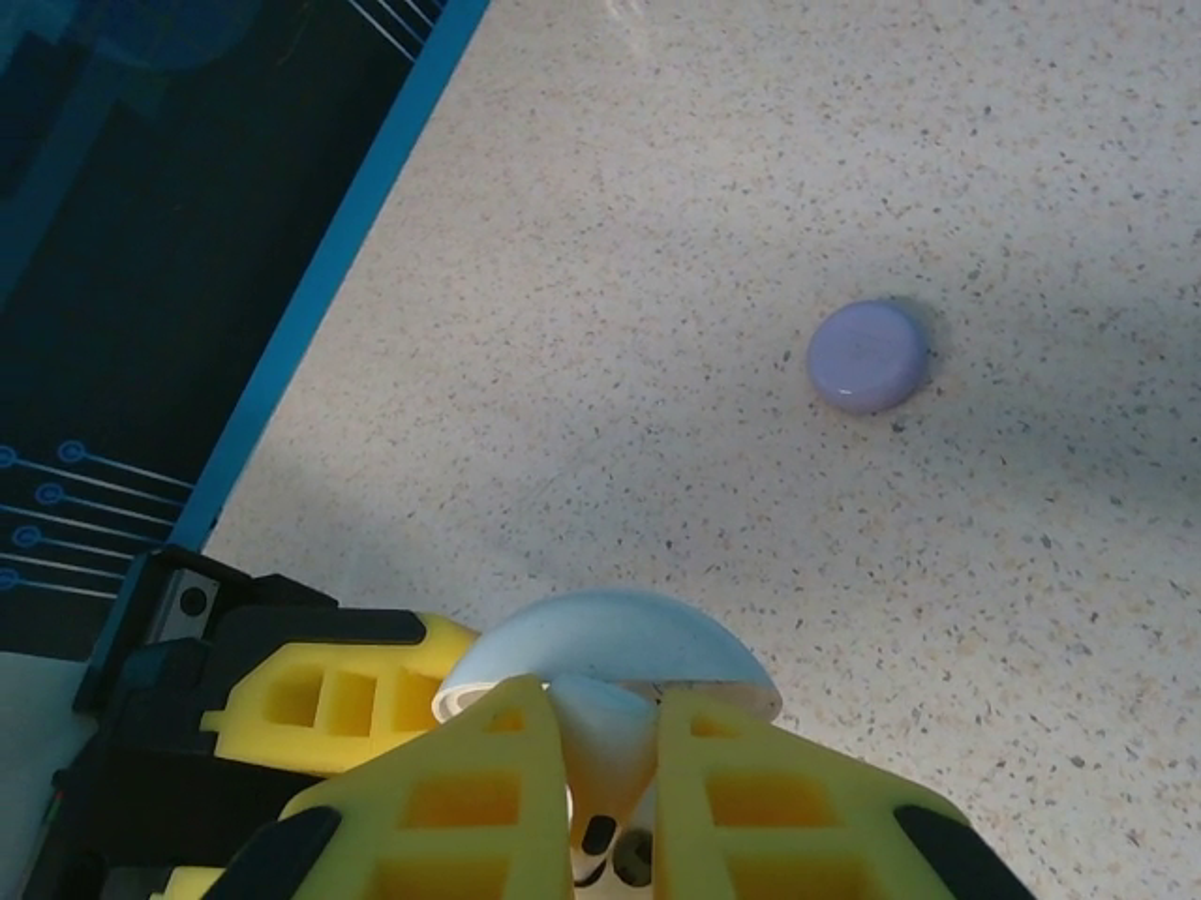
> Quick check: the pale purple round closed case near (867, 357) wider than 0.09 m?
No
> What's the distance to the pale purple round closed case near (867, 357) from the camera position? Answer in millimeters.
The pale purple round closed case near (867, 357) sits about 305 mm away.
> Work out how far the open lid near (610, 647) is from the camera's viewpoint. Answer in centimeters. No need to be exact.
Its depth is about 10 cm.
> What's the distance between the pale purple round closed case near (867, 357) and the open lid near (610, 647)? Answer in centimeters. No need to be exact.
Best guess: 25 cm.
